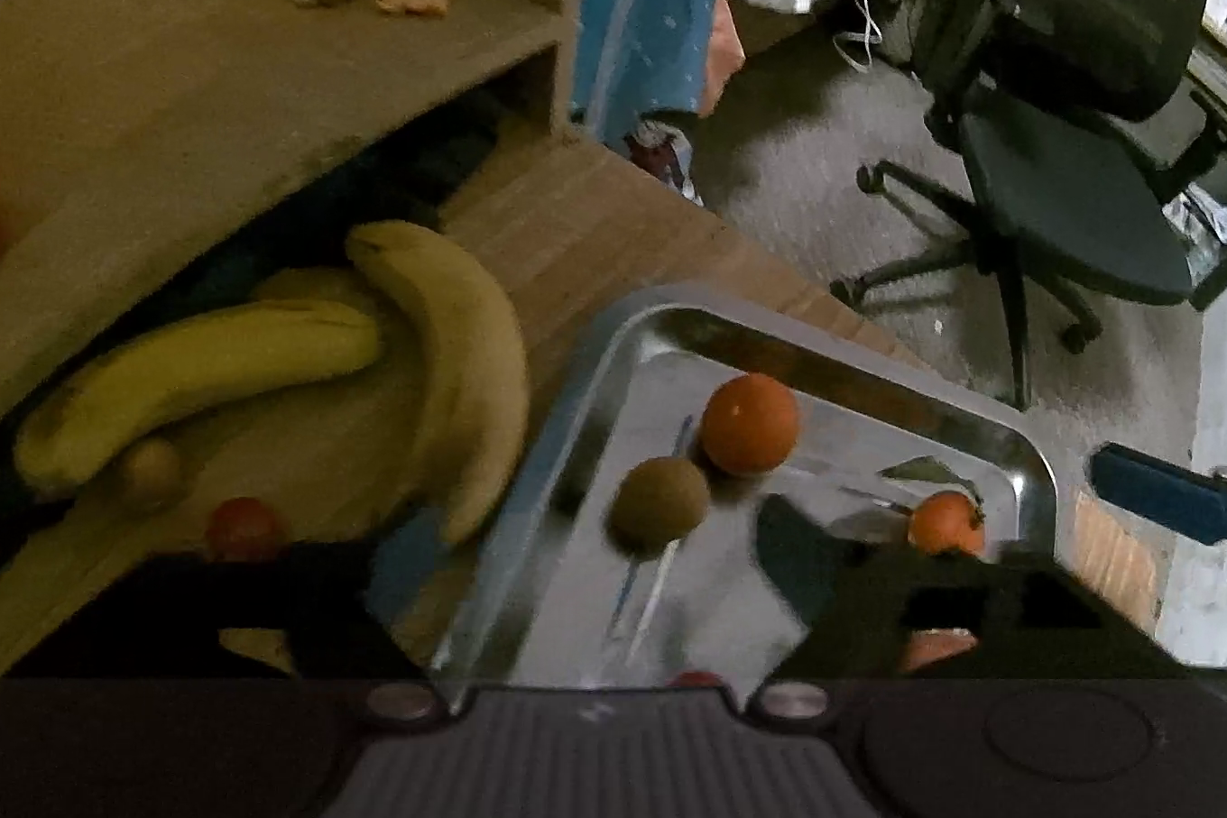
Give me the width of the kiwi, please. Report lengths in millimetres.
27 millimetres
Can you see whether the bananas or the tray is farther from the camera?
the tray
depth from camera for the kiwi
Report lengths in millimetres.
197 millimetres
